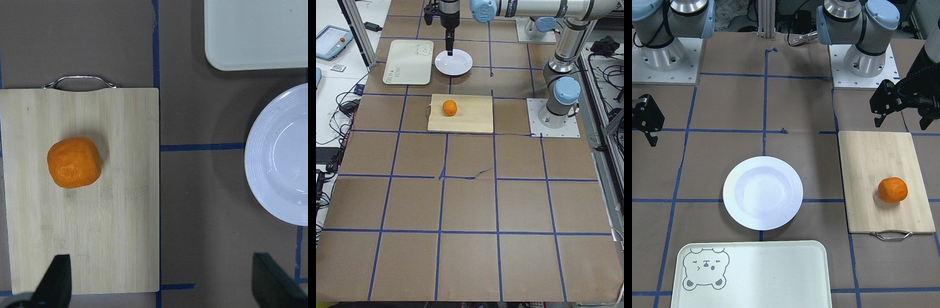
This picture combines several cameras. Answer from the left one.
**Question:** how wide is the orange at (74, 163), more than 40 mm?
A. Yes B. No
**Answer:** A. Yes

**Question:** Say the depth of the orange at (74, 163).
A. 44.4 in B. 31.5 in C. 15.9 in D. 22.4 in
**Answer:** C. 15.9 in

